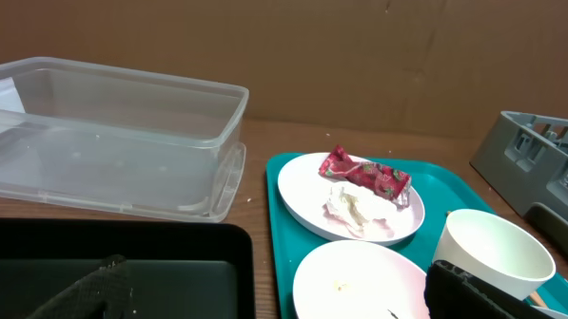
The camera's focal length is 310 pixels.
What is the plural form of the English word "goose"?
The plural of "goose" is "geese".
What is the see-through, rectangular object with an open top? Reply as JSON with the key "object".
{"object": "plastic bin"}
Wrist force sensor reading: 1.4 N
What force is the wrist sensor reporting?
1.4 N
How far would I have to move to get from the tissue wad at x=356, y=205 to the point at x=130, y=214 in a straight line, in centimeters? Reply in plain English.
Taking depth into account, the tissue wad at x=356, y=205 and the point at x=130, y=214 are 24.8 cm apart.
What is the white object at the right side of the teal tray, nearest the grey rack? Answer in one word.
Cup
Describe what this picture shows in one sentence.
A teal tray holding white dishes, a crumpled white wad and a red patterned wrapper sits on a brown table beside a clear plastic bin, a black tray and a grey rack.
